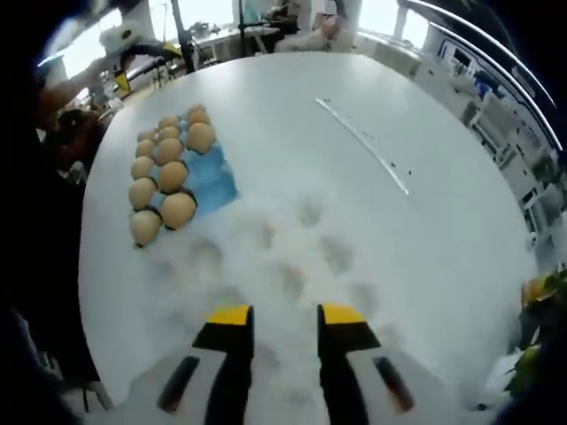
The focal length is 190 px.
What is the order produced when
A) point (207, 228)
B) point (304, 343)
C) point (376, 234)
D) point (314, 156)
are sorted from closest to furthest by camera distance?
point (304, 343)
point (376, 234)
point (207, 228)
point (314, 156)

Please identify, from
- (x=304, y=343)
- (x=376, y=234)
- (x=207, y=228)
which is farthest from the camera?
(x=207, y=228)

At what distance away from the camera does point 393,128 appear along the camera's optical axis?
9.13 inches

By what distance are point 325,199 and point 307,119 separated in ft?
0.481

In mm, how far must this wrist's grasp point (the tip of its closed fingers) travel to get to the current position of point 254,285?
49

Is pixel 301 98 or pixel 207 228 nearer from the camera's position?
pixel 207 228

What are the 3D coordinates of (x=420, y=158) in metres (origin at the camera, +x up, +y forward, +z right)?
(0.083, 0.203, 0.191)

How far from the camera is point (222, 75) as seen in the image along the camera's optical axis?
42.0cm

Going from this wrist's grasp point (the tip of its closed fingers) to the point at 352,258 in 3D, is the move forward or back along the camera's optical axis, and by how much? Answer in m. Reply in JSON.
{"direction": "forward", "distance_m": 0.031}

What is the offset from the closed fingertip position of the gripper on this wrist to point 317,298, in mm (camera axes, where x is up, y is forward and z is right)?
(-15, 19, 16)

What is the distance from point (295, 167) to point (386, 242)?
0.424 ft

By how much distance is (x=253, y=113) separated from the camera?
27.8 cm

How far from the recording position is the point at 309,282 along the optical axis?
0.504 feet

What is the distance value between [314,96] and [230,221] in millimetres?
268

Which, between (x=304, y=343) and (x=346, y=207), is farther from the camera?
(x=346, y=207)

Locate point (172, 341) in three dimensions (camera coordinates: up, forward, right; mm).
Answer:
(-129, 135, -117)

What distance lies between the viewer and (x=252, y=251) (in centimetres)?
17.3

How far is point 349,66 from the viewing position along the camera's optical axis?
1.206ft

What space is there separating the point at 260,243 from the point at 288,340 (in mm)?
94

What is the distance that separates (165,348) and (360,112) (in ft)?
1.388

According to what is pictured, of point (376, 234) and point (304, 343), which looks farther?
point (376, 234)

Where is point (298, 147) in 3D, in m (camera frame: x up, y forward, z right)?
(0.089, 0.227, 0.017)

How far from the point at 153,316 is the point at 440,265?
12.43 inches

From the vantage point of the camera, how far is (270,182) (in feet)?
0.673

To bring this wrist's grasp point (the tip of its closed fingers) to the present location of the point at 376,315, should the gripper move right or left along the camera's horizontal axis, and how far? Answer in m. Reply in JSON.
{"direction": "right", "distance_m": 0.069}

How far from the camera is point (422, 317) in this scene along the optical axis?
0.122 m

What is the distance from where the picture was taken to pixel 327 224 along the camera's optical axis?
0.176m
